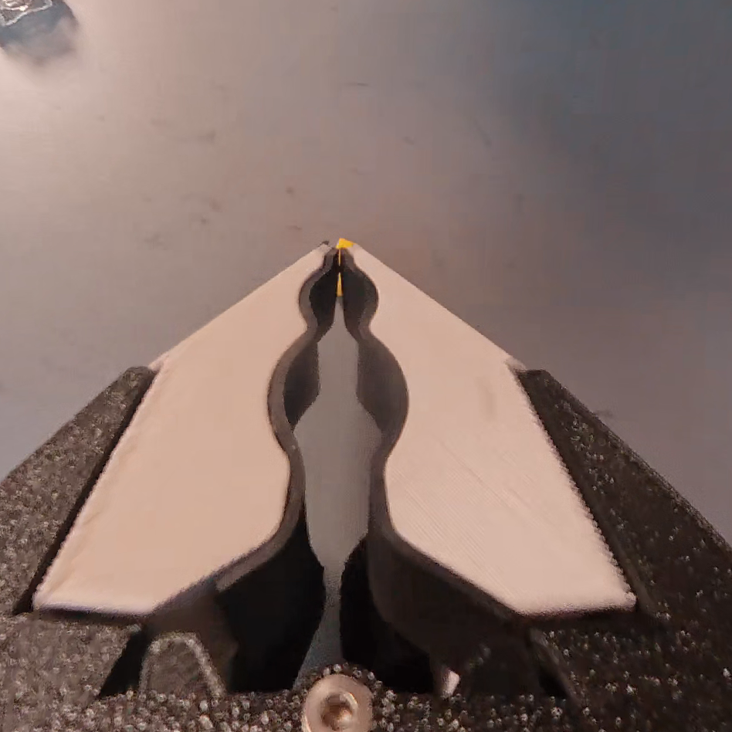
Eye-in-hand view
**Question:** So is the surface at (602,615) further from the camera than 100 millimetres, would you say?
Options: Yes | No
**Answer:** No

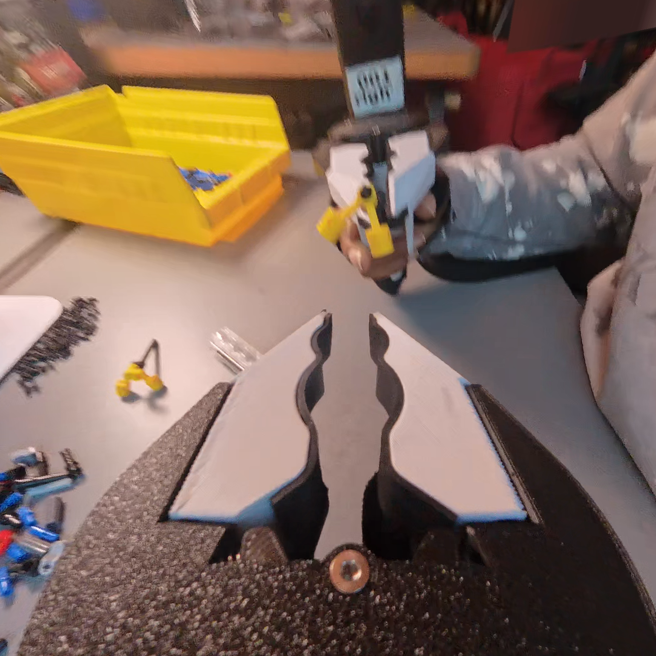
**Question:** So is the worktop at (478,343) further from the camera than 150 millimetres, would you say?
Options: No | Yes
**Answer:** Yes

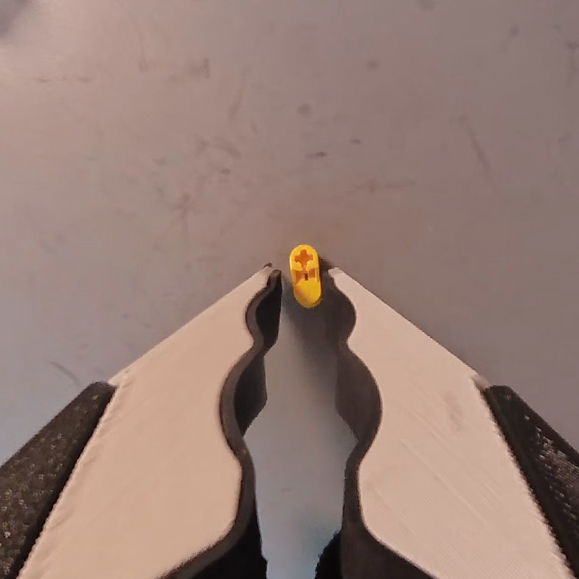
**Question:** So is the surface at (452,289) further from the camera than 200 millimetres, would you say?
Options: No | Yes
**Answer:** No

